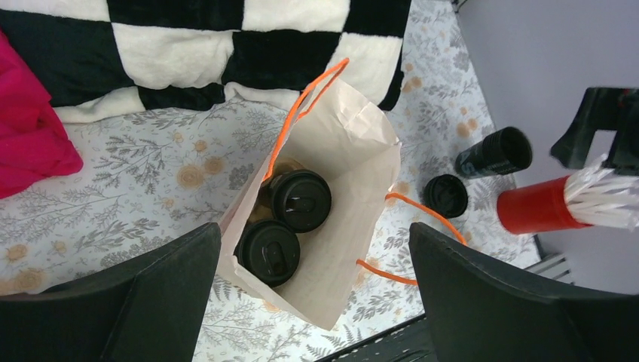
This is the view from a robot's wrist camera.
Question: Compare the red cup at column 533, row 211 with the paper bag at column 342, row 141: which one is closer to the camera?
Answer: the paper bag

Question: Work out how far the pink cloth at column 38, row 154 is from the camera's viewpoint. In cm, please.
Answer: 39.9 cm

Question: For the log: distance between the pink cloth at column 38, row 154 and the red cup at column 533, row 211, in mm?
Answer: 849 mm

